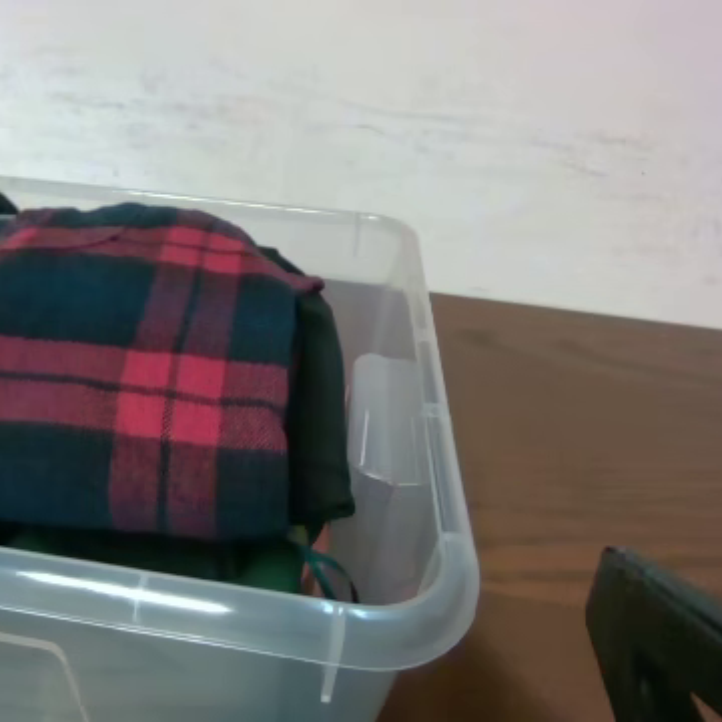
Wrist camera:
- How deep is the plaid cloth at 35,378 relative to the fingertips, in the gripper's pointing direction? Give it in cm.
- 9.0 cm
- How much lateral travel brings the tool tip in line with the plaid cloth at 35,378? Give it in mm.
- left 65 mm
